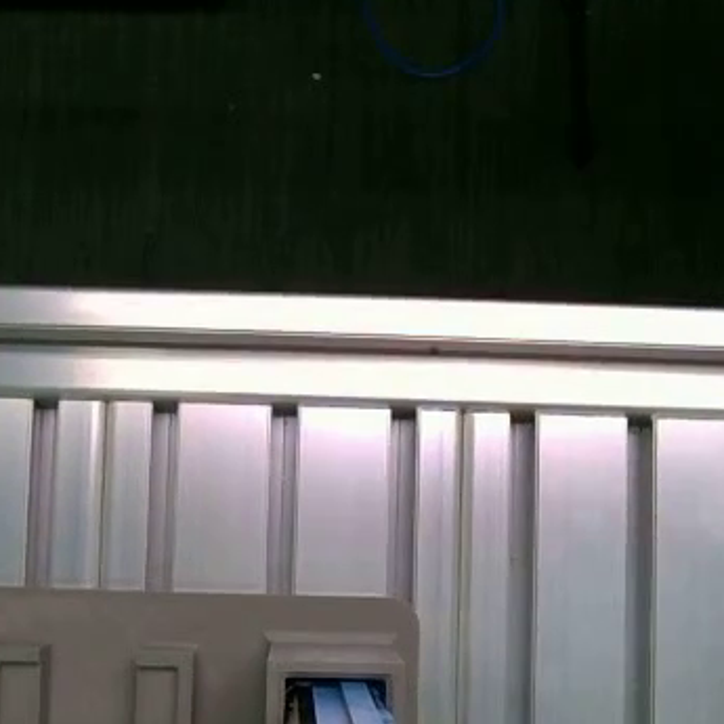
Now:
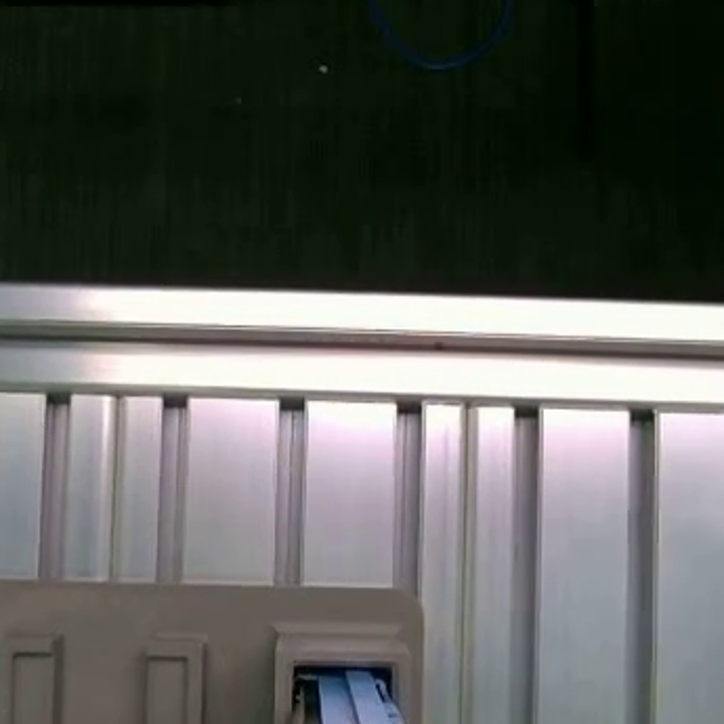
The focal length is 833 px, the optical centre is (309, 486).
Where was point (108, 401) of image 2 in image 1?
[96, 407]
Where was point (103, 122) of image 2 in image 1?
[96, 129]
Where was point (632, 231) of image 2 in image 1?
[625, 240]
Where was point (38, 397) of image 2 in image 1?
[25, 402]
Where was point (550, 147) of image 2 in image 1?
[543, 156]
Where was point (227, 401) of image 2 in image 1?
[218, 407]
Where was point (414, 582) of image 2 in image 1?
[409, 591]
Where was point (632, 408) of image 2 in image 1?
[630, 414]
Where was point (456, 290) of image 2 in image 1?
[449, 298]
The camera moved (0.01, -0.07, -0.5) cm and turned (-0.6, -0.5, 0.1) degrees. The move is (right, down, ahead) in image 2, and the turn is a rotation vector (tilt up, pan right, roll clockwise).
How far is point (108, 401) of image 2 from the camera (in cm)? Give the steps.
Same point in image 1: (96, 407)
Lens distortion: small
With the camera's turn undone = (96, 407) rotated by (0.6, 0.5, -0.1) degrees = (103, 399)
Shift in x = 103 - 108 = -5 px, too small to triangulate
Estimated depth ≈ 27.9 cm
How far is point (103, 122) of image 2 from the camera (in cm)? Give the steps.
Same point in image 1: (96, 129)
Lens distortion: small
With the camera's turn undone = (96, 129) rotated by (0.6, 0.5, -0.1) degrees = (102, 120)
Shift in y = 120 - 122 = -2 px, too small to triangulate
Estimated depth ≈ 113.7 cm
